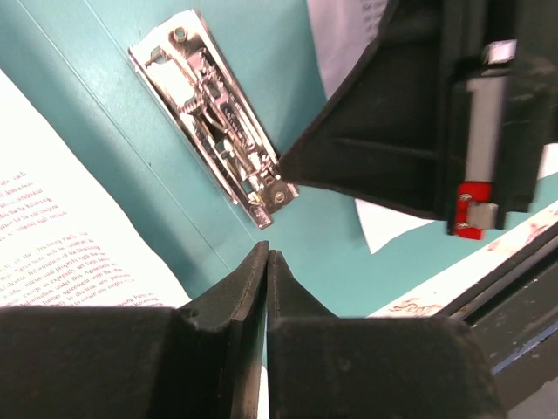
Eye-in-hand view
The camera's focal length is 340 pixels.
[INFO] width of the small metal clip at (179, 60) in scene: 3.3 cm.
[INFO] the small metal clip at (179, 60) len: 9.9 cm.
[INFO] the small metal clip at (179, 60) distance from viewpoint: 14.5 cm.
